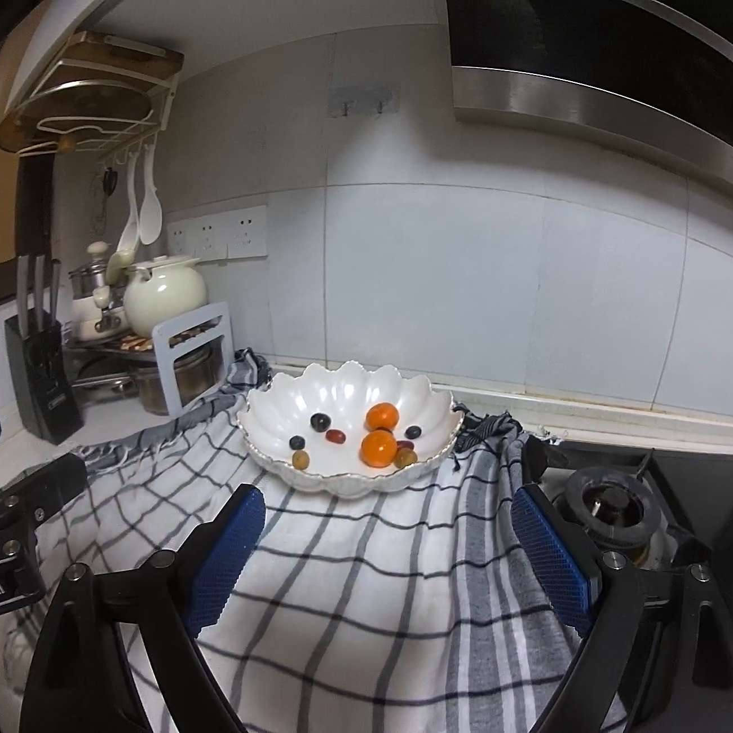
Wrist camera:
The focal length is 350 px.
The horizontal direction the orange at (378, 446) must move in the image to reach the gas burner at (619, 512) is right.
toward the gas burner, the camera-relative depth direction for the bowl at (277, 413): closer
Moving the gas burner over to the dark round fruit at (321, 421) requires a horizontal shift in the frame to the left.
